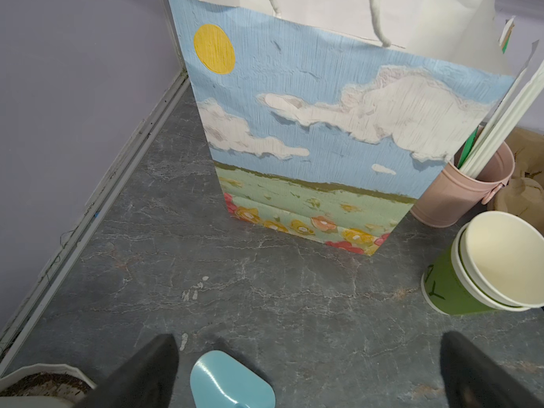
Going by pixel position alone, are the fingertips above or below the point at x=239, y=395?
above
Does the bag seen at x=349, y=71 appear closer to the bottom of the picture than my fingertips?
no
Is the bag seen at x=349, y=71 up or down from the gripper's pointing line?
up
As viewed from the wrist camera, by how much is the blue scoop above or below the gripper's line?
down by 207mm
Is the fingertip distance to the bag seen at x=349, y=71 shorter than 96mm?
no
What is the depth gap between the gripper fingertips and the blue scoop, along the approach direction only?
about 101mm
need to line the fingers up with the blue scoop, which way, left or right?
left
